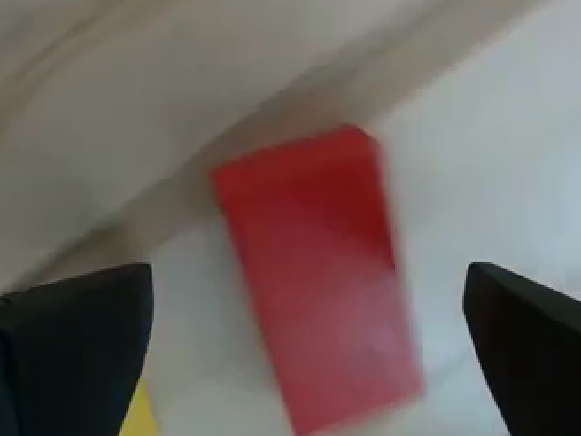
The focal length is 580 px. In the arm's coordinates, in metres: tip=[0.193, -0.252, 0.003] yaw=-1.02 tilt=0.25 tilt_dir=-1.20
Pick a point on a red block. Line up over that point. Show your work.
Red block: at (323, 279)
Spot straight below the gripper: (302, 275)
Offset right in the picture ~ 0.005 m
Offset up in the picture ~ -0.002 m
Picture right, in the arm's axes = (cos(yaw), sin(yaw)) = (cos(-1.02), sin(-1.02)) = (0.523, -0.852)
Picture up, in the arm's axes = (-sin(yaw), cos(yaw)) = (0.852, 0.523)
Move = offset right * picture right + offset up * picture up = 0.005 * (0.523, -0.852) + (-0.002) * (0.852, 0.523) = (0.001, -0.005) m
Target = tip + move = (0.193, -0.252) + (0.001, -0.005) = (0.194, -0.257) m
Distance to move = sqrt(0.001**2 + (-0.005)**2) = 0.005 m
Lined up already (within 0.02 m)? 0.005 < 0.02, so yes
